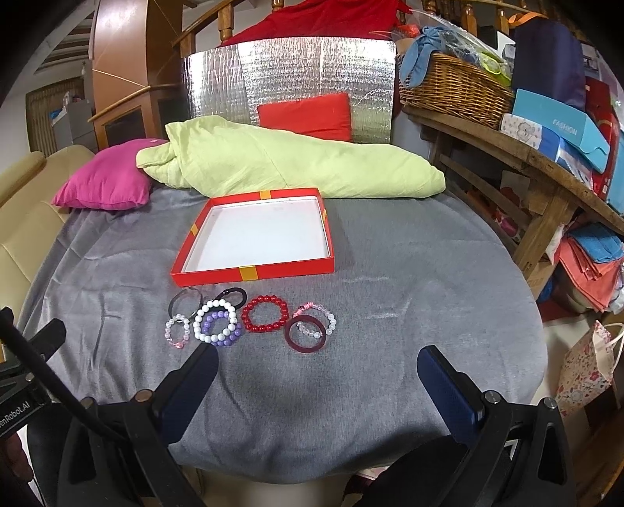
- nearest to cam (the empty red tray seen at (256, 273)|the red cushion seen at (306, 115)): empty red tray
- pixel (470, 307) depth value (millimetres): 322
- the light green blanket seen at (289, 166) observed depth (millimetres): 544
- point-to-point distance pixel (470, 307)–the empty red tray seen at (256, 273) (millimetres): 343
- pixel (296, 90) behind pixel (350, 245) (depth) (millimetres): 431
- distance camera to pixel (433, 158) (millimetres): 1019
